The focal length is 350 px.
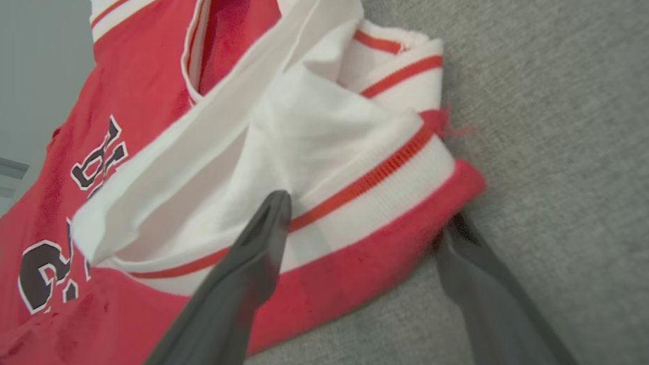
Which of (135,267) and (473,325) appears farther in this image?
(135,267)

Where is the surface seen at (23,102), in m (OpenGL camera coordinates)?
(-0.715, 0.190, -0.836)

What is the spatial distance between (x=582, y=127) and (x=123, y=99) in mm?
234

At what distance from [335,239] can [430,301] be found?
0.099ft

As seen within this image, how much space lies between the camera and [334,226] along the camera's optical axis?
9.7 cm

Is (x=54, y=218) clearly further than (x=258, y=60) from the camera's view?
Yes

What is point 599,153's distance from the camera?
0.241ft

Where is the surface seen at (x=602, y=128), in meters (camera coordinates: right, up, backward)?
(0.063, 0.012, -0.074)

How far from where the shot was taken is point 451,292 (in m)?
0.081

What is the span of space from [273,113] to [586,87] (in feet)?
0.261

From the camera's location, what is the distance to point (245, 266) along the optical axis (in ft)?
0.256

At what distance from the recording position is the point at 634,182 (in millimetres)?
69

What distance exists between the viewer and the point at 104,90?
0.779ft

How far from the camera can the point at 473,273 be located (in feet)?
0.240

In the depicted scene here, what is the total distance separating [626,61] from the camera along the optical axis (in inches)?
2.88

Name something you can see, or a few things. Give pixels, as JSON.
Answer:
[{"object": "white striped band", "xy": [346, 194]}]

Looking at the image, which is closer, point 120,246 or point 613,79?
point 613,79

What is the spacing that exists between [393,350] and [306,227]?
4.1cm
